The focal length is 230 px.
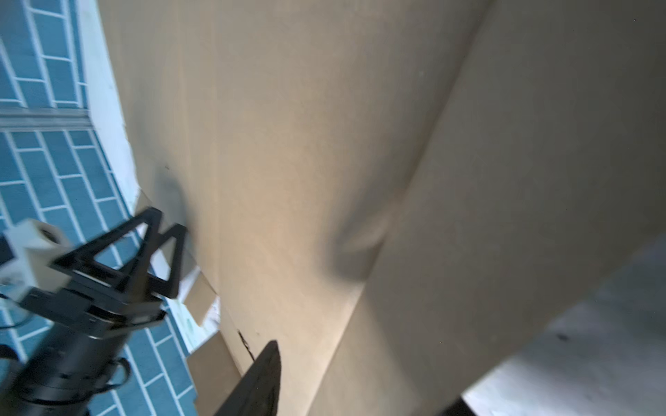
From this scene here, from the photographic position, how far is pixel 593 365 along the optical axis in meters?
0.071

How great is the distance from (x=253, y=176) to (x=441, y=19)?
119mm

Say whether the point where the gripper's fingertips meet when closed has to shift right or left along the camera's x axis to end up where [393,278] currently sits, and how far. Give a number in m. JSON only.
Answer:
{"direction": "right", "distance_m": 0.026}

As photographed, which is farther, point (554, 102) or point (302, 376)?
point (302, 376)

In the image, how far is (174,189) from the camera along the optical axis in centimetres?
27.5

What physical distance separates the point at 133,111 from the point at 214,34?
0.252 meters

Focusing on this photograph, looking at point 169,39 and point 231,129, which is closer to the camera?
point 231,129

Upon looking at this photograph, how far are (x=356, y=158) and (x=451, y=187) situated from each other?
0.039m

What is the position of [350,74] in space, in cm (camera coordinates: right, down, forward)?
(0.5, -5.2, 9.1)

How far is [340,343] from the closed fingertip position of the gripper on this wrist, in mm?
59

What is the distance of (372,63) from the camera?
8.6cm

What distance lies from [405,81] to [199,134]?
169mm

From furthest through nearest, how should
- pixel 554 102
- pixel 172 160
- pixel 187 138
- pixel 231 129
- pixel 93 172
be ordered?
pixel 93 172, pixel 172 160, pixel 187 138, pixel 231 129, pixel 554 102

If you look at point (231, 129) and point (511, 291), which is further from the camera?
point (231, 129)

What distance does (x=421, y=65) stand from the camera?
3.04 inches

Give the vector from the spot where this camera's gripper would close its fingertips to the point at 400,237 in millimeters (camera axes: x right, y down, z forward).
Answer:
(27, -42, 6)

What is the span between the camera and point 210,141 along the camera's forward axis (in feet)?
0.577

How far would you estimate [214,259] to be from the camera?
9.73 inches

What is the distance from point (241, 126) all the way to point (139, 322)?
208 mm

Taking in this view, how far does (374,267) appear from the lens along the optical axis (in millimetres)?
114

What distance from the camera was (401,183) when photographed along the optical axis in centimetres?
9.3

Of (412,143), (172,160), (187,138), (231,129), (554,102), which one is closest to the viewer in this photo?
(554,102)

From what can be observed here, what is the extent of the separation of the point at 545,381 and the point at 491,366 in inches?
0.64

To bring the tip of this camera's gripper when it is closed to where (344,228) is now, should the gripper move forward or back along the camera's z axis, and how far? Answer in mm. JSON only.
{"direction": "forward", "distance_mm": 22}

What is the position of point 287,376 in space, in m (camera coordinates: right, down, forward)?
(-0.047, 0.134, 0.212)

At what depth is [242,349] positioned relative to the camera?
27.7cm

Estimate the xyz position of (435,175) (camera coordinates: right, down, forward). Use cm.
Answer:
(3.5, -1.4, 8.5)
